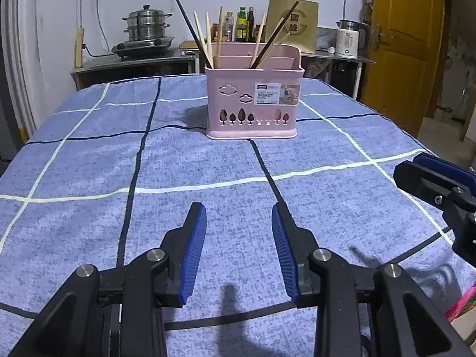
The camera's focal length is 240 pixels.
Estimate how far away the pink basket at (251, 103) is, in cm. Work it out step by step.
True size ≈ 13.8 cm
Edges: (207, 91), (299, 91)
Size in pixels = 299 − 207 = 92 px
Distance = focal length × true size ÷ size in pixels = 240 × 13.8 ÷ 92 = 36.0 cm
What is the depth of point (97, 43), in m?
1.324
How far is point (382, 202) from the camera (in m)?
0.248
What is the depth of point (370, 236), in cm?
20.6
